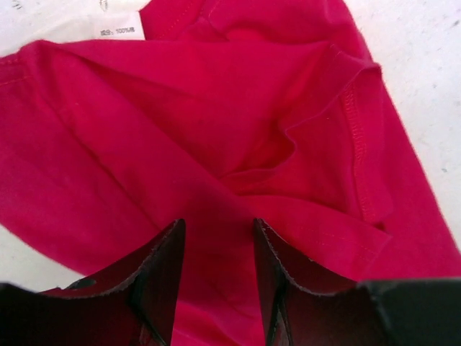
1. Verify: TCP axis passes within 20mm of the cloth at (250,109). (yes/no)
No.
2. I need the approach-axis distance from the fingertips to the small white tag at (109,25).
8.3cm.
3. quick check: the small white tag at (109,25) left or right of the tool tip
Left.
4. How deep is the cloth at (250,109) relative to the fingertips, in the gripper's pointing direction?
4.8cm.
